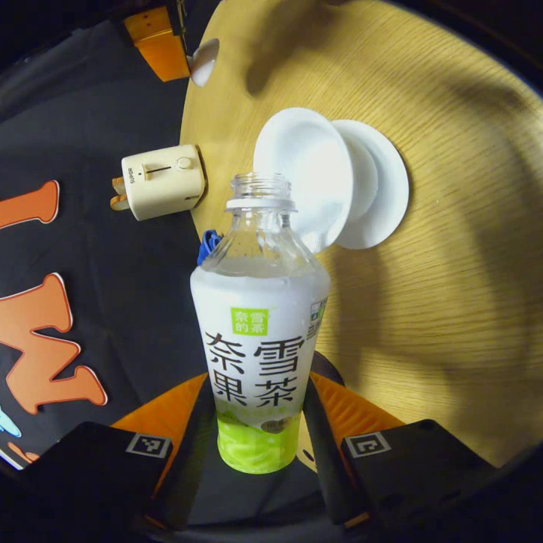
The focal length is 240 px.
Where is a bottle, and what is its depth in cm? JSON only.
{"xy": [260, 280], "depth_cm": 8.4}
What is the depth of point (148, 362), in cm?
52.6
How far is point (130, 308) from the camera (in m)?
0.545
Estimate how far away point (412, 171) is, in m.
0.115
